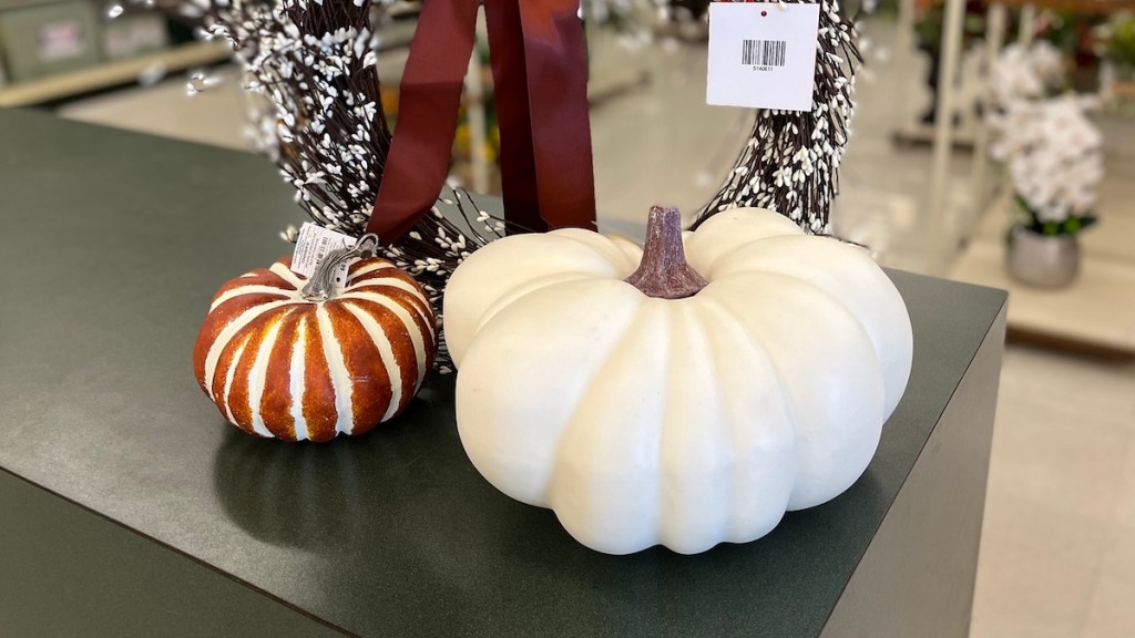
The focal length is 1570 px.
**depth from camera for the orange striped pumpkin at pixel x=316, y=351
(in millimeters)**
994

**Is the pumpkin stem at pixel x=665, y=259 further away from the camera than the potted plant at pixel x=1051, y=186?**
no

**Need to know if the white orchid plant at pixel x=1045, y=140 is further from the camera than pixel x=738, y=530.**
yes

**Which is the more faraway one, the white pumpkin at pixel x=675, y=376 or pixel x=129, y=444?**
pixel x=129, y=444

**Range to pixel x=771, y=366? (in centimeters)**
89.0

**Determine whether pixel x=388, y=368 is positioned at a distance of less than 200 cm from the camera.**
yes

